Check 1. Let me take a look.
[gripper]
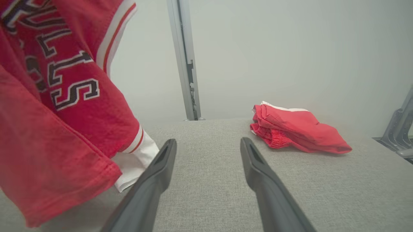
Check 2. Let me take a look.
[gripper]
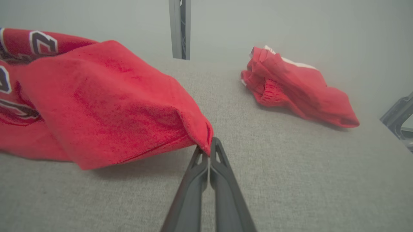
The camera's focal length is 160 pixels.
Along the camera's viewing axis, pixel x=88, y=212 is 11 centimetres out.
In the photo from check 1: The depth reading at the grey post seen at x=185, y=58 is 65 centimetres.
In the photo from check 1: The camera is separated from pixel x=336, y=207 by 19 centimetres.
